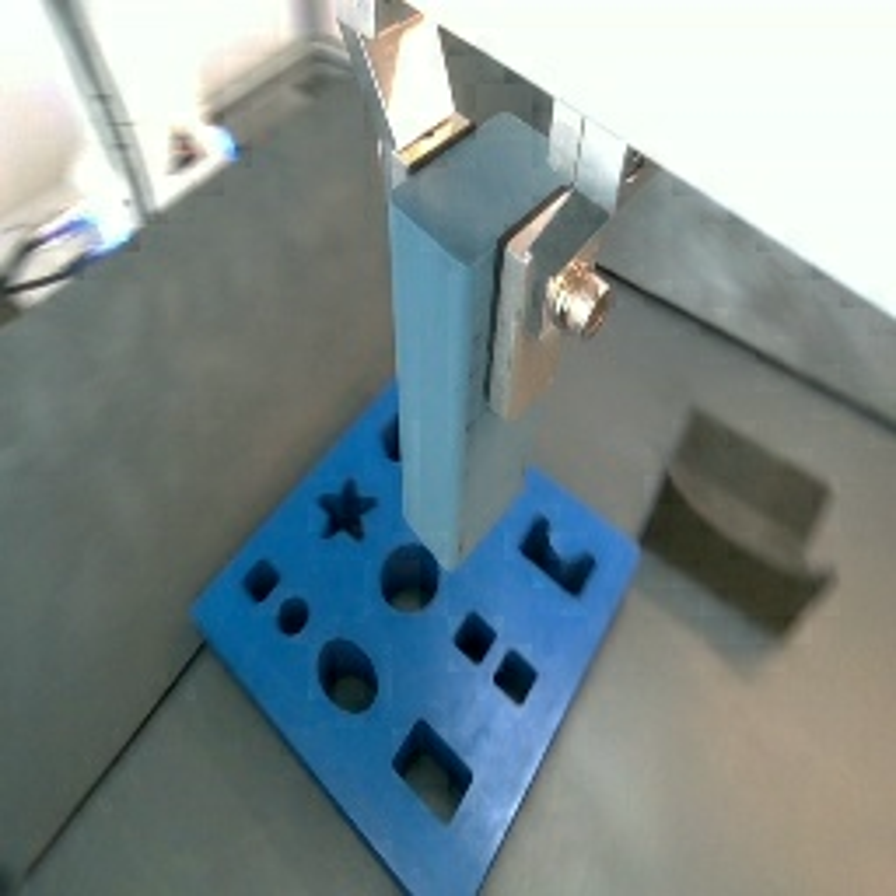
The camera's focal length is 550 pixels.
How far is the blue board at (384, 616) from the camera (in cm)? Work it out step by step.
Physical size ≈ 22.9 cm
Endpoints: (264, 528), (552, 739)
Size in pixels = √((552 − 264)² + (739 − 528)²) = 357 px
Depth = focal length × physical size ÷ size in pixels = 550 × 22.9 ÷ 357 = 35.3 cm
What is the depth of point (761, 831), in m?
0.355
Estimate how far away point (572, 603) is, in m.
0.378
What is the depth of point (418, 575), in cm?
42.5
